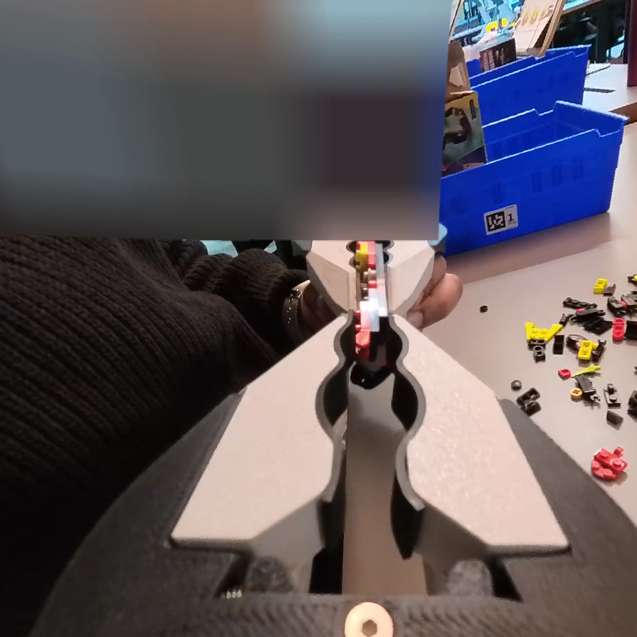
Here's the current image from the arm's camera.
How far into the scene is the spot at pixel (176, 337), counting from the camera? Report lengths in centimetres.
I'd estimate 24.7 centimetres.

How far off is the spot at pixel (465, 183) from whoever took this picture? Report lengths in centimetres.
Looks like 46.8 centimetres.

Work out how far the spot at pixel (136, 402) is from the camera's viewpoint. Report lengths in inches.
I'd estimate 8.6 inches.

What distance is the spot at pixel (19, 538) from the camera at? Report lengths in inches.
About 6.5 inches.

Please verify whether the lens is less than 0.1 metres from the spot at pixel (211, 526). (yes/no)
Yes.

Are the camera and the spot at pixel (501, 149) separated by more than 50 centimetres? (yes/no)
Yes.

